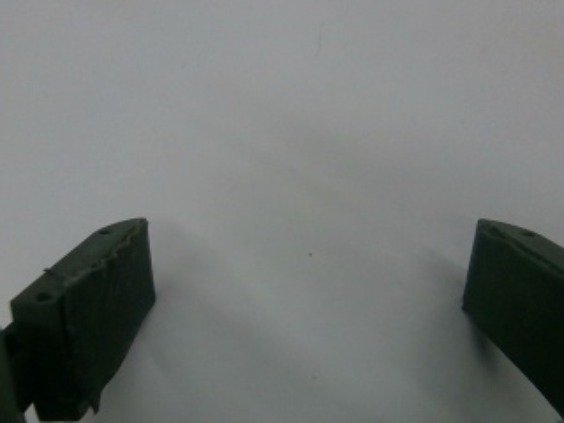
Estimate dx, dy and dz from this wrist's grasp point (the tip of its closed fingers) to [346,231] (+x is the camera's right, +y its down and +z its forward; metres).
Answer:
(0.017, 0.001, 0.027)

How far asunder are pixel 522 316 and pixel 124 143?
0.146m

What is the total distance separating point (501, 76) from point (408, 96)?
0.141 feet

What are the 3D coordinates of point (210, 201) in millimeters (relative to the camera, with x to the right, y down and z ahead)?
(-27, -4, 145)

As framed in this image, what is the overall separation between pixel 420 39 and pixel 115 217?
15.4cm

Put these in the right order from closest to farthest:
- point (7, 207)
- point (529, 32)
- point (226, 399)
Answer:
point (226, 399)
point (7, 207)
point (529, 32)

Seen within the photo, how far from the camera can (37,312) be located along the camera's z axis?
0.208ft

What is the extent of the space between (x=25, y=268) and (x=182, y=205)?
0.060 m

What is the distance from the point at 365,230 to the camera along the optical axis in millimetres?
140

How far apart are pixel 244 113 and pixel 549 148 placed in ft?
0.402

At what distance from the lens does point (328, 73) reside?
168 millimetres

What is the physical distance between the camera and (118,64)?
171mm

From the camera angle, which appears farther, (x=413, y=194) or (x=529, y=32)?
(x=529, y=32)

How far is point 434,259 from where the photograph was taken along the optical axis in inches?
5.35

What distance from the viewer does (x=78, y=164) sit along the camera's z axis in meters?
0.151

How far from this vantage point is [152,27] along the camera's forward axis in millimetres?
180

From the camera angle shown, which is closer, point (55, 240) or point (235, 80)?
point (55, 240)

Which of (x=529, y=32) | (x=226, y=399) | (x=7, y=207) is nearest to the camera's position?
(x=226, y=399)

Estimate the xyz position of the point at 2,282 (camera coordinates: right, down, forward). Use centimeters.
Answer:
(-9.9, 2.5, 13.3)

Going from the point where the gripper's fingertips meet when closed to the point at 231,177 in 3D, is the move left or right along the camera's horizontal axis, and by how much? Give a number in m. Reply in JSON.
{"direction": "left", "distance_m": 0.026}

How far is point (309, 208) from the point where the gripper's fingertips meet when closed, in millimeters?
32

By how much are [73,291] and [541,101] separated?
0.184 meters

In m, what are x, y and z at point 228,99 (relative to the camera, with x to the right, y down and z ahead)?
(-0.023, -0.048, 0.163)

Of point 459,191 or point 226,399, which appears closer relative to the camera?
point 226,399

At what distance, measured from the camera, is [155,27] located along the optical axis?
180 millimetres

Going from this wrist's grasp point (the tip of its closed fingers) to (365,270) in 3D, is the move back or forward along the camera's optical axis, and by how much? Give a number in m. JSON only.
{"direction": "forward", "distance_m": 0.022}

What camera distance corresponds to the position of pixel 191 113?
0.160 m
